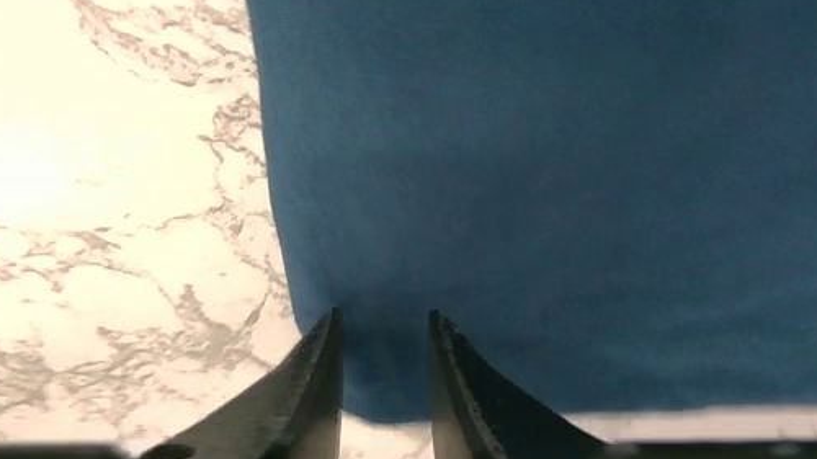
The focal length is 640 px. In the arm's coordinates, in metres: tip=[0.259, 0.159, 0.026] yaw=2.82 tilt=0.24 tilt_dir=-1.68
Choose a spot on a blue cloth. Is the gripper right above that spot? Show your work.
Blue cloth: at (589, 95)
Spot straight below the gripper: (386, 303)
Gap right in the image: about 0.040 m
Gap up in the image: about 0.055 m
Image right, in the arm's axes = (cos(yaw), sin(yaw)) = (cos(2.82), sin(2.82)) = (-0.949, 0.316)
Image up, in the arm's axes = (-sin(yaw), cos(yaw)) = (-0.316, -0.949)
Move = gap right * image right + gap up * image up = 0.040 * (-0.949, 0.316) + 0.055 * (-0.316, -0.949) = (-0.055, -0.040) m
New position = tip + move = (0.259, 0.159) + (-0.055, -0.040) = (0.204, 0.119) m
Length of the move = sqrt((-0.055)^2 + (-0.040)^2) = 0.068 m
Lined up (within 0.02 m)? 0.068 >= 0.02, so no
